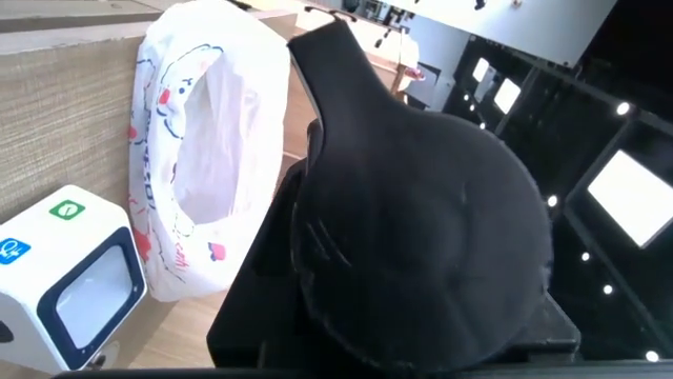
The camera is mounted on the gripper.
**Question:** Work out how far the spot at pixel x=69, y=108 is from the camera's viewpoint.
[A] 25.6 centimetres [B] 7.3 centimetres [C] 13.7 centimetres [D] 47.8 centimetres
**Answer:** A

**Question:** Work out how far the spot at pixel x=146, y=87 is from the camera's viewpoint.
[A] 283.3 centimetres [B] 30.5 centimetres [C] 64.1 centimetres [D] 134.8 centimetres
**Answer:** B

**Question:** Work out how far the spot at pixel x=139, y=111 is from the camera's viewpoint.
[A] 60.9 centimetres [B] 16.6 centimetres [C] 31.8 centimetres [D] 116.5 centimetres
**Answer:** C

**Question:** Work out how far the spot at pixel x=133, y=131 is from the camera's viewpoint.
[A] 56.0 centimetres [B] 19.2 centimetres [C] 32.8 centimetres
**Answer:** C

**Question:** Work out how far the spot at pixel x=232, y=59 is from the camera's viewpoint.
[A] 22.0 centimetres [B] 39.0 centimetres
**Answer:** B

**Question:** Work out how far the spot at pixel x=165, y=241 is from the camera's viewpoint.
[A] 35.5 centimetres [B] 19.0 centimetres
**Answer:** A

